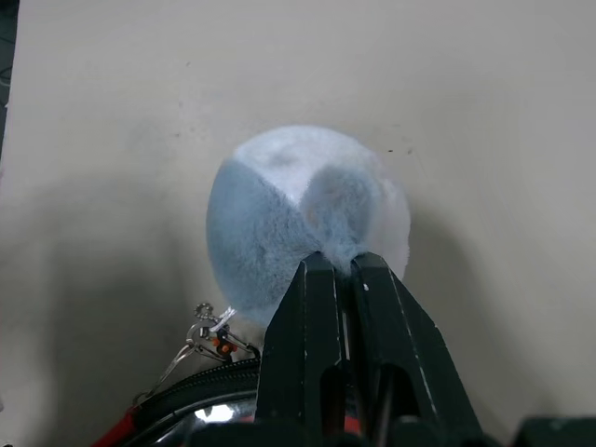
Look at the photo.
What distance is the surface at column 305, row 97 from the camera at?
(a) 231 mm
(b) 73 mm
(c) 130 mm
a
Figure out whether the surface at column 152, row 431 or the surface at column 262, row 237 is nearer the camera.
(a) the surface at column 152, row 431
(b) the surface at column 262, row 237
b
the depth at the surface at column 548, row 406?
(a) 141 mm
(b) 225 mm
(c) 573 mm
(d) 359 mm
a
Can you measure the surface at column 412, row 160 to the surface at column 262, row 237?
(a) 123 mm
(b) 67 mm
a
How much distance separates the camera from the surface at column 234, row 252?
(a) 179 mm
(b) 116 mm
b
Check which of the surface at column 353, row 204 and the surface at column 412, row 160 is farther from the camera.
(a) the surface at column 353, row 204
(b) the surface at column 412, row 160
b
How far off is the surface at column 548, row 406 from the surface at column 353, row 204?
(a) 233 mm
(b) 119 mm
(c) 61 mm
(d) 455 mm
b
